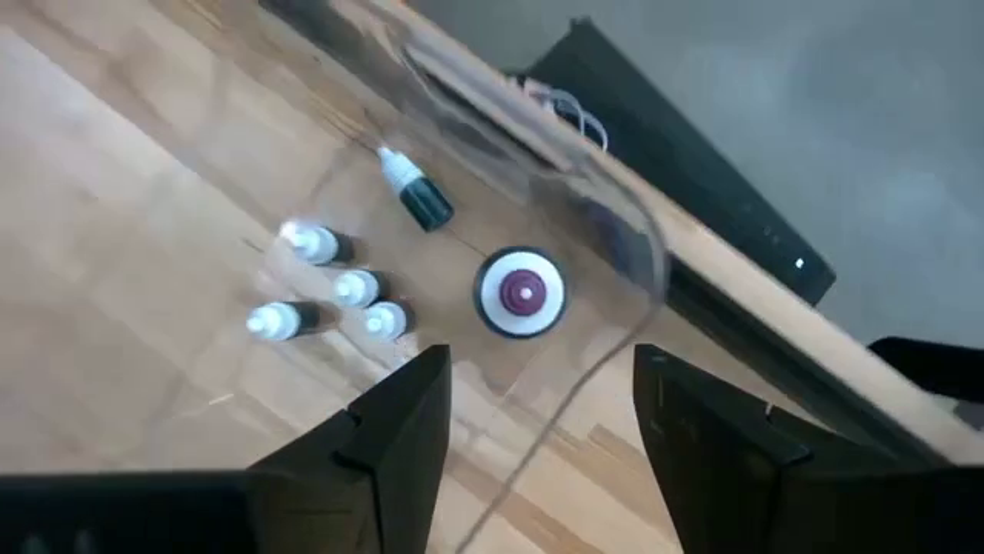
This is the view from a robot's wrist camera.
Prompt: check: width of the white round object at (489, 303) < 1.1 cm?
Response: no

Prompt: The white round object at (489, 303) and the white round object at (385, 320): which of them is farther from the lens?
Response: the white round object at (385, 320)

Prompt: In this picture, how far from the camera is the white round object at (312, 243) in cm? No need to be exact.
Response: around 22 cm

